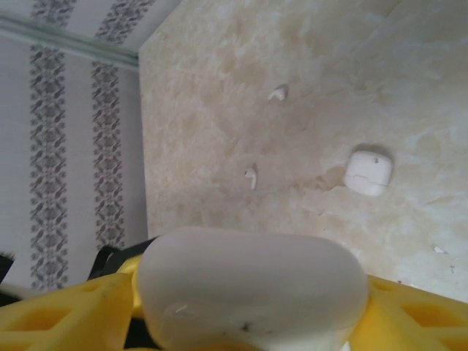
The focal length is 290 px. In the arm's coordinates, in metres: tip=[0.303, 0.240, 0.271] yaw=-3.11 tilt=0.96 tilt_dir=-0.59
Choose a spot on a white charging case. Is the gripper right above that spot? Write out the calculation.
White charging case: pixel (252, 289)
Spot straight below the gripper: (236, 287)
Offset right in the picture ~ 0.019 m
Offset up in the picture ~ 0.006 m
Picture right, in the arm's axes = (cos(yaw), sin(yaw)) = (cos(-3.11), sin(-3.11)) = (-1.000, -0.032)
Picture up, in the arm's axes = (-sin(yaw), cos(yaw)) = (0.032, -1.000)
Move = offset right * picture right + offset up * picture up = 0.019 * (-1.000, -0.032) + 0.006 * (0.032, -1.000) = (-0.019, -0.007) m
Target = tip + move = (0.303, 0.240) + (-0.019, -0.007) = (0.284, 0.233) m
Length of the move = sqrt((-0.019)**2 + (-0.007)**2) = 0.02025 m
Lined up (within 0.02 m)? 0.02025 >= 0.02, so no
